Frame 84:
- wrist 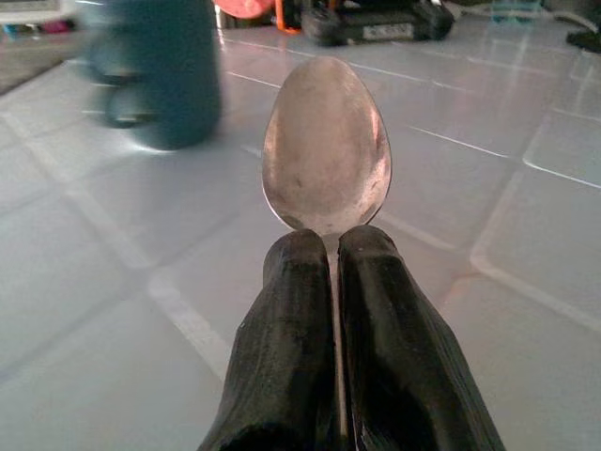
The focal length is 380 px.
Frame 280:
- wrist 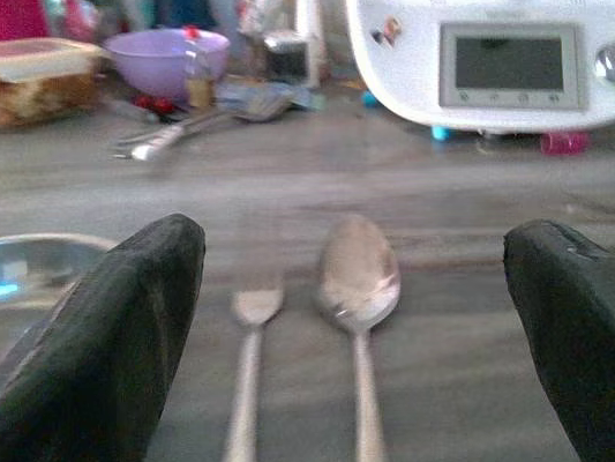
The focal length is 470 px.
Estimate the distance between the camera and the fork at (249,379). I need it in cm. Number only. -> 18.2
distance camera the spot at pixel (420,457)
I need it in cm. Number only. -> 15.3
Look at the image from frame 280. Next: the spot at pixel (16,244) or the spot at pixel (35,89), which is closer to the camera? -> spot at pixel (16,244)
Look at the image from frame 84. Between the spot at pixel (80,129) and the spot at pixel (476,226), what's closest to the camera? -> spot at pixel (476,226)
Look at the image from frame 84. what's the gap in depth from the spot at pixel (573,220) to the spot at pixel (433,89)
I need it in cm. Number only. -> 15.8
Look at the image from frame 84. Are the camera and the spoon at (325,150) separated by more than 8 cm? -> yes
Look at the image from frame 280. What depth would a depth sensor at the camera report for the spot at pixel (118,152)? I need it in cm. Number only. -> 40.7
